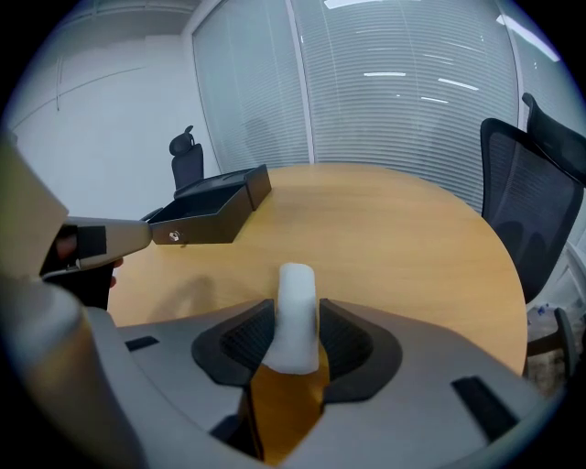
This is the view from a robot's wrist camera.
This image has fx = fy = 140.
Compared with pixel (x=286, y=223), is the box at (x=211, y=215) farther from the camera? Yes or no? No
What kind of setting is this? It looks like an office or meeting room with a rounded light-wood table.
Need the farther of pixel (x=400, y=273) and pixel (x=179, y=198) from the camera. Pixel (x=179, y=198)
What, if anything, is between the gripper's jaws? A white, rounded, elongated object is held between the black jaws.
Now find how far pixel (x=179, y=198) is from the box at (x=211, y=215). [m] 0.234 meters
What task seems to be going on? Picking up or moving a small object
